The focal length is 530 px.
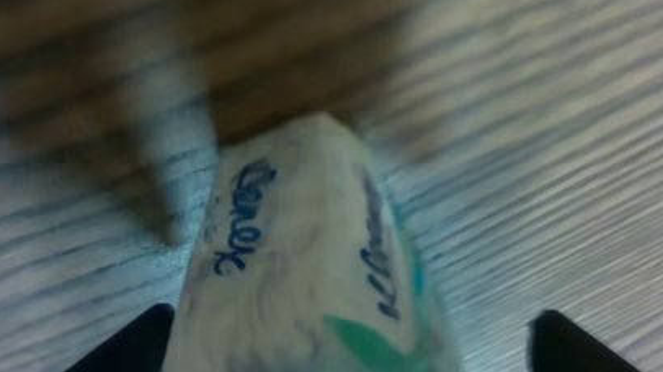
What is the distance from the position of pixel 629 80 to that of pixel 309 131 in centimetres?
7.4

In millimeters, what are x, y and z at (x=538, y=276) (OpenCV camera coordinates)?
(57, 25, 143)

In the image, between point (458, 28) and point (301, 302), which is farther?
point (458, 28)

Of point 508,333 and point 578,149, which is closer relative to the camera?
point 578,149

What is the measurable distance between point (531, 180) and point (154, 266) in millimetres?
86

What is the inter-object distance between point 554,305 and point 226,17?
122mm

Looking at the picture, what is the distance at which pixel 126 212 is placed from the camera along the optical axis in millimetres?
105

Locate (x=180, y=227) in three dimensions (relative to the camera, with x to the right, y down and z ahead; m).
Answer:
(-0.030, 0.008, 0.109)

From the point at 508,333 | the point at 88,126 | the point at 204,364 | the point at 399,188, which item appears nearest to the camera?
the point at 204,364

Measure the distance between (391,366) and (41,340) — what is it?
0.269ft

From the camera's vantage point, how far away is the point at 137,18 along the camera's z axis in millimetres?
85

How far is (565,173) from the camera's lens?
0.408 feet

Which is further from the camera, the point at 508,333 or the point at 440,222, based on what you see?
the point at 508,333

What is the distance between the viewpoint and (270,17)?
0.292 ft

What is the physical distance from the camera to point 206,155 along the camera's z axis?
0.101 meters

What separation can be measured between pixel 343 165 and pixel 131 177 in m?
0.040

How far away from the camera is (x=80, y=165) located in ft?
0.319

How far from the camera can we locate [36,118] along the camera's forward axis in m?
0.091

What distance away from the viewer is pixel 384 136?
10.7cm

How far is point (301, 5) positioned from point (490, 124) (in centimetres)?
4.9

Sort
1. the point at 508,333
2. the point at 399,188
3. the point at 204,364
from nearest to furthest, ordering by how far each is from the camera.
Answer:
1. the point at 204,364
2. the point at 399,188
3. the point at 508,333

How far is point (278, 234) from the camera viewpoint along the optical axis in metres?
0.081

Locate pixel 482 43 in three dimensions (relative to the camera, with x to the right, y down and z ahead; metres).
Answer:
(0.030, -0.028, 0.100)
